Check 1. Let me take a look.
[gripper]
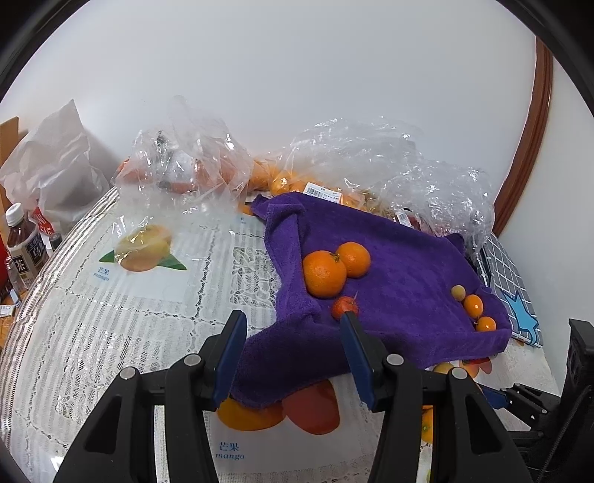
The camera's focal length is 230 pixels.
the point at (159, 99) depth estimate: 29.5 centimetres
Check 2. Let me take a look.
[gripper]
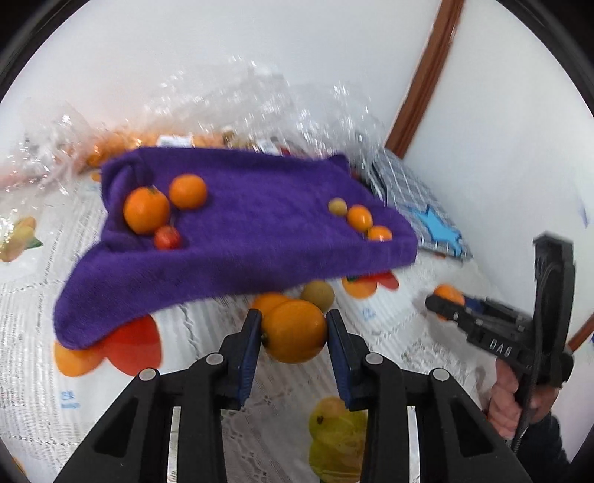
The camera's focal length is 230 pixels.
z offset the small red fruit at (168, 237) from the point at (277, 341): 5.6 centimetres
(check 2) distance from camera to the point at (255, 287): 16.9 centimetres
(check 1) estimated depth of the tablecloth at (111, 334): 11.8 centimetres
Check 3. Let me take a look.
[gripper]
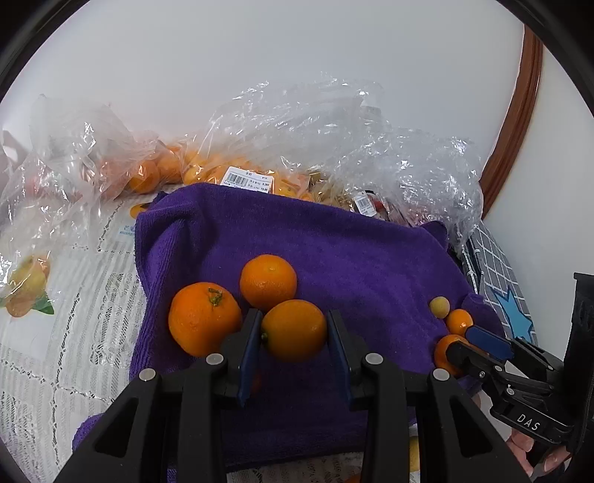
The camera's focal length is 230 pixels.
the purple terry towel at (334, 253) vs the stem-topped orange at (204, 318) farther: The purple terry towel
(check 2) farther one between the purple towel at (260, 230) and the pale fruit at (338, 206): The pale fruit
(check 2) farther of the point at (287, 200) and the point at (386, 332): The point at (287, 200)
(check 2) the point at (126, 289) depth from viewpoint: 11.2 centimetres
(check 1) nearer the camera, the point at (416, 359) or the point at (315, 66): The point at (416, 359)
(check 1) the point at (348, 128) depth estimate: 34.5 centimetres
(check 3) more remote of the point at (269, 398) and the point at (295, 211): The point at (295, 211)
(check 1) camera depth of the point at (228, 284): 19.3 centimetres
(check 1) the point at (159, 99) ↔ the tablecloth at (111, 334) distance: 41.3 centimetres
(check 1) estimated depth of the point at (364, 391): 7.2 centimetres
